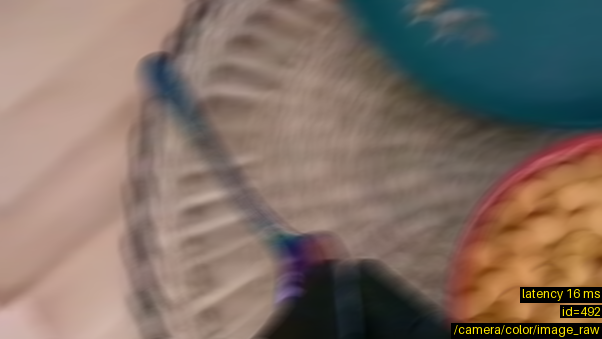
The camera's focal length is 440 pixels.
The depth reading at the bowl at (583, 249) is fourteen centimetres.
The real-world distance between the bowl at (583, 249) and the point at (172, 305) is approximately seventeen centimetres.
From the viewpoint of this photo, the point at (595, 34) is twenty-one centimetres away.
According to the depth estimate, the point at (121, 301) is twenty-one centimetres from the camera.
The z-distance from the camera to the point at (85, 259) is twenty-two centimetres.
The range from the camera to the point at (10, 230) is twenty-three centimetres.
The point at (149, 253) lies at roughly twenty-one centimetres from the camera.
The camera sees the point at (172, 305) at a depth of twenty centimetres.
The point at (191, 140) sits twenty-three centimetres from the camera.
